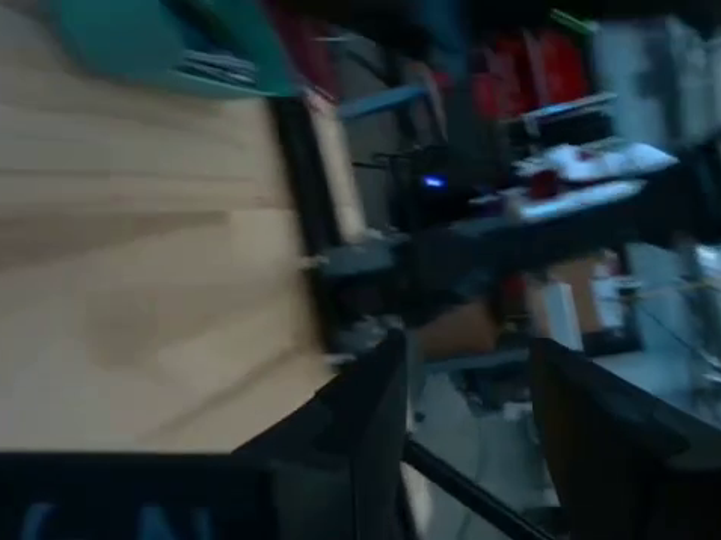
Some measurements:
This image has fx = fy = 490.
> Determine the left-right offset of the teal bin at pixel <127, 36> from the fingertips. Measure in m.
left: 0.186 m
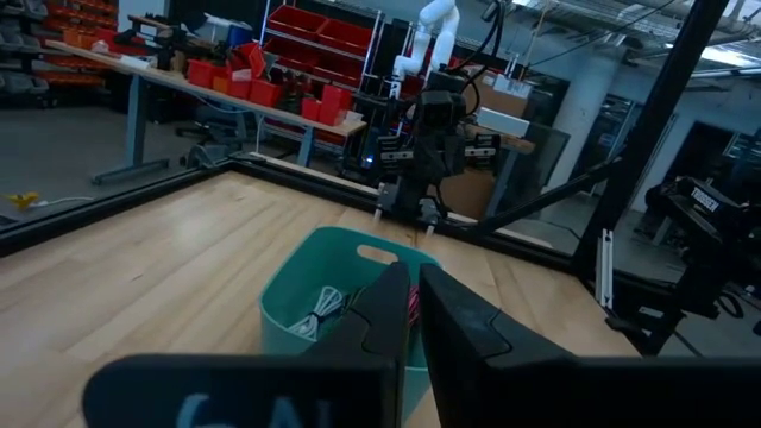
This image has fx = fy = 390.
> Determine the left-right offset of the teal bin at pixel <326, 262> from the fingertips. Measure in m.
left: 0.075 m
